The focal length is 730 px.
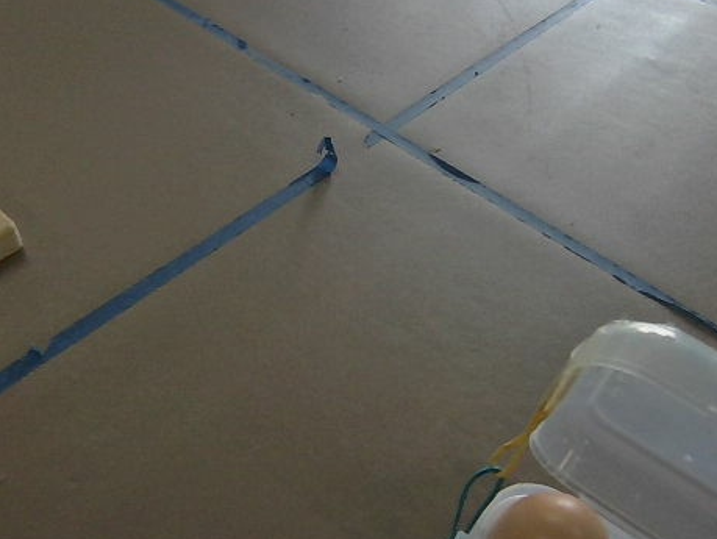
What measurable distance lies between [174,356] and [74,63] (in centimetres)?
26.2

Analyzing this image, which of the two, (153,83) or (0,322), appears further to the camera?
(153,83)

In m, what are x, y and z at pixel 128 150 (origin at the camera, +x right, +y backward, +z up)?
(-0.141, -0.447, 0.073)

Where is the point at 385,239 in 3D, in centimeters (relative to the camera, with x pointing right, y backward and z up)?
(1.5, -42.4, 1.7)

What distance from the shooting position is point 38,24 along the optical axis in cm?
52.9

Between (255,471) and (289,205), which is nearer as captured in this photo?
(255,471)

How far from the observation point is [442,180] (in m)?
0.47

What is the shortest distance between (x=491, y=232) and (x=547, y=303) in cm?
6.0

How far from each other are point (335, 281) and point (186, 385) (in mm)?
100

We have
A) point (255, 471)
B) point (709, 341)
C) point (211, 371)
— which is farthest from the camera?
point (709, 341)

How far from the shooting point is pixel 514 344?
1.254 ft

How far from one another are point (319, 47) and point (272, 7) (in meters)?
0.07

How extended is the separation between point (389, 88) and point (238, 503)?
0.33 m

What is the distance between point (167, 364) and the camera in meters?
0.35

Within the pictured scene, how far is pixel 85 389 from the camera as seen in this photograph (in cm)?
33.2

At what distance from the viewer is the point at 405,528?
306mm

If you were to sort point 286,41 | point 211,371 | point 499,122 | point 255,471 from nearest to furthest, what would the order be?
point 255,471 < point 211,371 < point 499,122 < point 286,41

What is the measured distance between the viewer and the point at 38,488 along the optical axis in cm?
29.8

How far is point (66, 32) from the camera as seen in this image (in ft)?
1.73

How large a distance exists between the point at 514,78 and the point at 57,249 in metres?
0.36

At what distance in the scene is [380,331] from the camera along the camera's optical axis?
0.38m

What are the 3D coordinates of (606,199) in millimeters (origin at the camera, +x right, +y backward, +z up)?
(161, -474, 45)

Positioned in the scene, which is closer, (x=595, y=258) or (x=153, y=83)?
(x=595, y=258)
